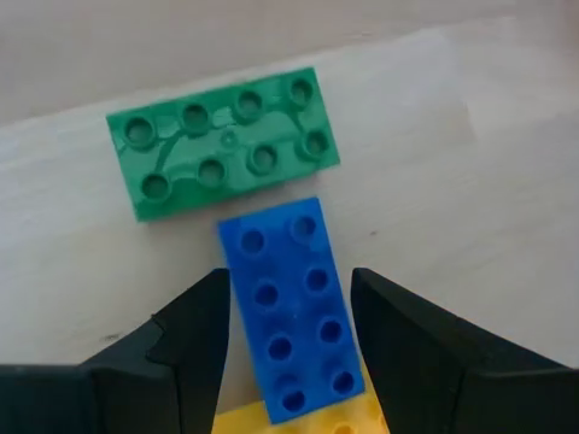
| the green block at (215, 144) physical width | 3.3 cm |
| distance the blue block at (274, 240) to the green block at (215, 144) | 3.4 cm |
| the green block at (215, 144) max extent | 6.5 cm |
